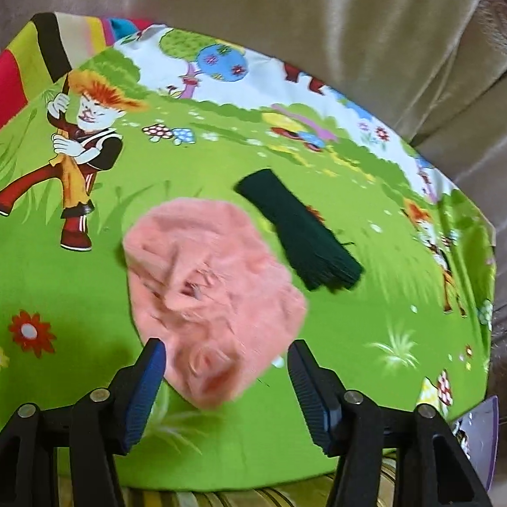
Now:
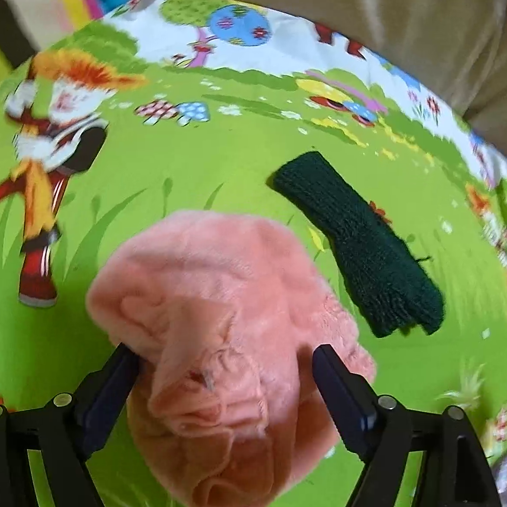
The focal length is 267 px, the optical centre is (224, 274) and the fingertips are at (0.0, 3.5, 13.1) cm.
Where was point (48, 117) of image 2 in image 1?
[77, 124]
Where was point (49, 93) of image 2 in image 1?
[77, 106]
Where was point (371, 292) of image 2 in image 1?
[302, 257]
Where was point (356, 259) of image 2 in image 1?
[292, 237]
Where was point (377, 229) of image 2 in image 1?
[309, 220]
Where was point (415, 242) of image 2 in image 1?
[343, 234]
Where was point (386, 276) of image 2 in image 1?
[313, 248]
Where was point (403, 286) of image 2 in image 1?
[328, 256]
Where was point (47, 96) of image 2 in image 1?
[76, 108]
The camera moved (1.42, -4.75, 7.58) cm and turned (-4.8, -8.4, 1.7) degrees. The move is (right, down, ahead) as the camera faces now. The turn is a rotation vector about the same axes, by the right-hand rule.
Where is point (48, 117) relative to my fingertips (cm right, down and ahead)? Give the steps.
Same point in image 1: (77, 124)
Lens distortion: too large to triangulate
Estimated depth ≈ 16.2 cm
Right of the camera ≈ -15.1 cm
Down from the camera ≈ -13.5 cm
From the fingertips = (right, down, depth) − fingertips = (-15.1, -13.5, 16.2) − (0.0, 3.5, 13.1) = (-15.1, -17.0, 3.1) cm
Would closing now pinch that exact spot? no
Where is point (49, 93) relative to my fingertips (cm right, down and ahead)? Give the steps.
Same point in image 1: (77, 106)
Lens distortion: too large to triangulate
Estimated depth ≈ 15.8 cm
Right of the camera ≈ -15.8 cm
Down from the camera ≈ -16.2 cm
From the fingertips = (right, down, depth) − fingertips = (-15.8, -16.2, 15.8) − (0.0, 3.5, 13.1) = (-15.8, -19.7, 2.7) cm
Would closing now pinch that exact spot? no
